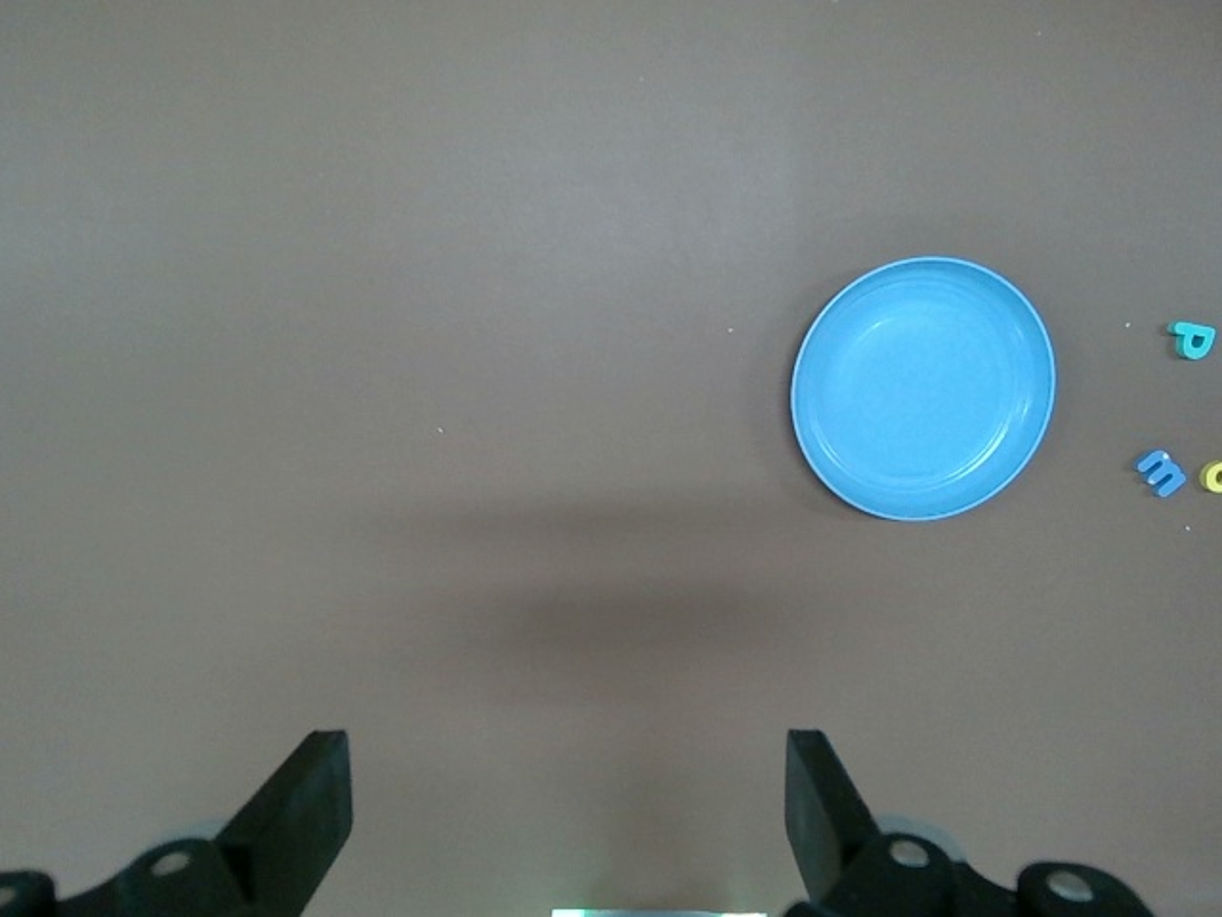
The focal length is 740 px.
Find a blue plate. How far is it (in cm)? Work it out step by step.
Location: (927, 371)
Edges: (793, 387), (1054, 387)
Size in pixels = 1054 - 793 = 261 px
Physical size ~ 19.4 cm
Distance = focal length * physical size / size in pixels = 740 * 19.4 / 261 = 55.0 cm
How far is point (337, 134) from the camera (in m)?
0.542
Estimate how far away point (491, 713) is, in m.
0.624
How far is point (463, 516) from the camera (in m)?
0.594
